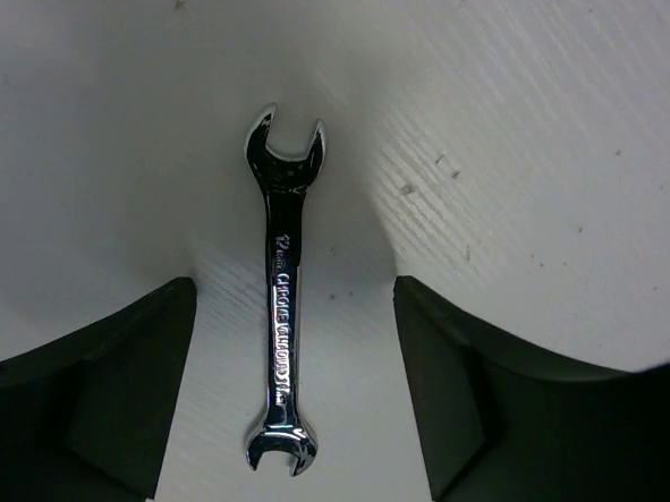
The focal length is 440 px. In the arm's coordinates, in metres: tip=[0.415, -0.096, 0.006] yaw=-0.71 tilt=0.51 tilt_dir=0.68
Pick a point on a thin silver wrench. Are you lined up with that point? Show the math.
Thin silver wrench: at (282, 309)
Spot straight below the gripper: (292, 284)
Gap right in the picture ~ -0.004 m
Gap up in the picture ~ -0.005 m
Picture right, in the arm's axes = (cos(yaw), sin(yaw)) = (cos(-0.71), sin(-0.71)) = (0.758, -0.652)
Picture up, in the arm's axes = (-sin(yaw), cos(yaw)) = (0.652, 0.758)
Move = gap right * picture right + gap up * picture up = -0.004 * (0.758, -0.652) + (-0.005) * (0.652, 0.758) = (-0.006, -0.001) m
Target = tip + move = (0.415, -0.096) + (-0.006, -0.001) = (0.409, -0.097) m
Length of the move = sqrt((-0.006)**2 + (-0.001)**2) = 0.006 m
Lined up (within 0.02 m)? 0.006 < 0.02, so yes
